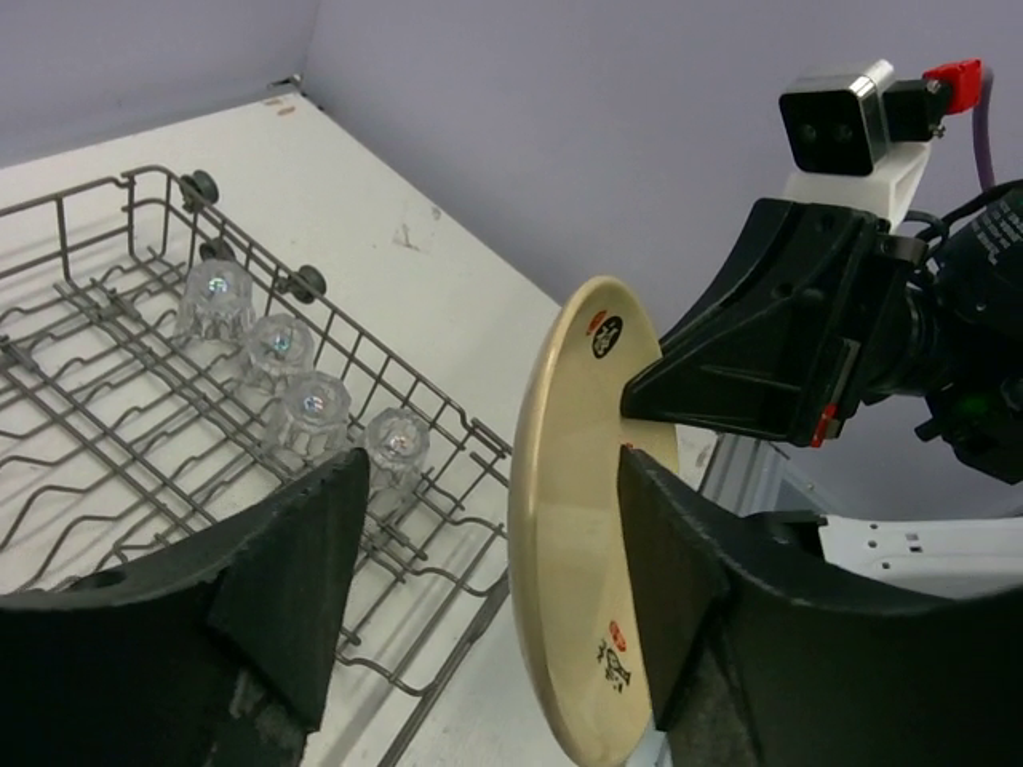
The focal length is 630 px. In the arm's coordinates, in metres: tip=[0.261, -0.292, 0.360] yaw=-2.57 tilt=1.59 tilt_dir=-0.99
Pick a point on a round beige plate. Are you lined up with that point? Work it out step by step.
Round beige plate: pixel (566, 552)
Spot straight below the gripper: below the image
Gap right in the image ≈ 0.047 m
Gap up in the image ≈ 0.016 m
Image right, in the arm's axes = (cos(yaw), sin(yaw)) = (cos(-2.57), sin(-2.57)) = (-0.841, -0.541)
Image up, in the arm's axes = (-sin(yaw), cos(yaw)) = (0.541, -0.841)
Move = gap right · image right + gap up · image up = 0.047 · (-0.841, -0.541) + 0.016 · (0.541, -0.841) = (-0.031, -0.039) m
Goal = tip + move = (0.261, -0.292) + (-0.031, -0.039) = (0.230, -0.331) m
Length of the move = √((-0.031)² + (-0.039)²) = 0.050 m
Lined up (within 0.02 m)? 0.050 ≥ 0.02, so no
